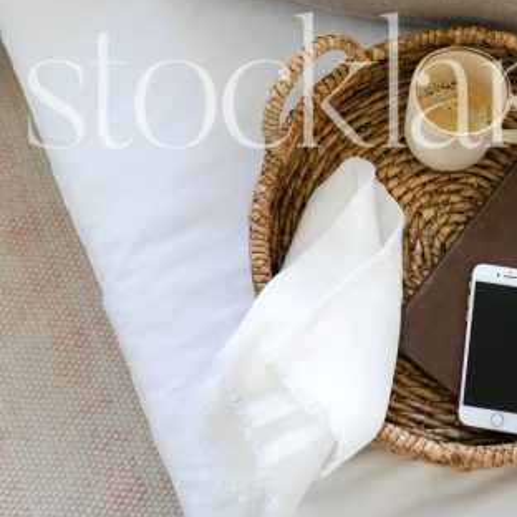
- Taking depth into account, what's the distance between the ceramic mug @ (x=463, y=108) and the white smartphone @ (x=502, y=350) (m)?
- approx. 0.21 meters
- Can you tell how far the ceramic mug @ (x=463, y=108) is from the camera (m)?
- approx. 1.38 meters
